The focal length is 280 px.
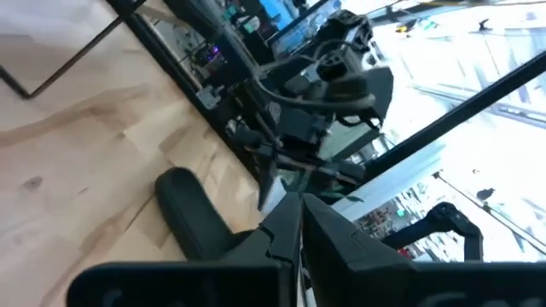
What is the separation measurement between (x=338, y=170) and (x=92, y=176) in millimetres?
284

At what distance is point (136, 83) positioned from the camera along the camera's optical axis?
1.557 ft

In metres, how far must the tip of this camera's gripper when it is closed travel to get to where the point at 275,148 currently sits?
0.277

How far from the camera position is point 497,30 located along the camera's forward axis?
2837 mm

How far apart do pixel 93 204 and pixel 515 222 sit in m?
4.971

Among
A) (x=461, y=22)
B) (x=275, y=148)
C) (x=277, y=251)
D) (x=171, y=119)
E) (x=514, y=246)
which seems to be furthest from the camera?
(x=514, y=246)

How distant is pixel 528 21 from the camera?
98.73 inches

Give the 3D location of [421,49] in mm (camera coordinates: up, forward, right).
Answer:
(1593, 4086, 2171)

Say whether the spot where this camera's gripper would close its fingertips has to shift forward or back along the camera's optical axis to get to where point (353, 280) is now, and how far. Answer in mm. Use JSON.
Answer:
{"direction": "back", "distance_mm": 56}

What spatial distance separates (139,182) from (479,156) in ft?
15.631

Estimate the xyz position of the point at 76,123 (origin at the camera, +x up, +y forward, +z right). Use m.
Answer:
(0.037, 0.303, -0.220)

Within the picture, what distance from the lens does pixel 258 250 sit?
0.063m

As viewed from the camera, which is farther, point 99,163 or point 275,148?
point 275,148

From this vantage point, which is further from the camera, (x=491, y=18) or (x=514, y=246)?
(x=514, y=246)

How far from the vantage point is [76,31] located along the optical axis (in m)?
0.405

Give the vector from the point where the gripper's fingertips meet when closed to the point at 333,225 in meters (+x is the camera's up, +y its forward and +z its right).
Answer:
(0.000, -0.033, 0.006)

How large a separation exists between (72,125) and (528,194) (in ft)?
15.784

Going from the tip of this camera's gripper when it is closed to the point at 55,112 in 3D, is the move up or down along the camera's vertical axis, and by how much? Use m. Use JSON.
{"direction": "up", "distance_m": 0.065}

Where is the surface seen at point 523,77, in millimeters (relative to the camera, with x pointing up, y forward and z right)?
(179, 615, 557)

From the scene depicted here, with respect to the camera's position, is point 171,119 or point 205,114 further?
point 205,114

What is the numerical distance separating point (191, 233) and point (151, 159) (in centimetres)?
12.5

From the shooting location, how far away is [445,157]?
158.65 inches

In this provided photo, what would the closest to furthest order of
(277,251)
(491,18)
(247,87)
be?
(277,251)
(247,87)
(491,18)

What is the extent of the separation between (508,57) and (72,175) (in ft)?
12.746

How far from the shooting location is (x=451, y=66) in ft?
12.629

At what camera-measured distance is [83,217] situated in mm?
247

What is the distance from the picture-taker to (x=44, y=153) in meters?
0.250
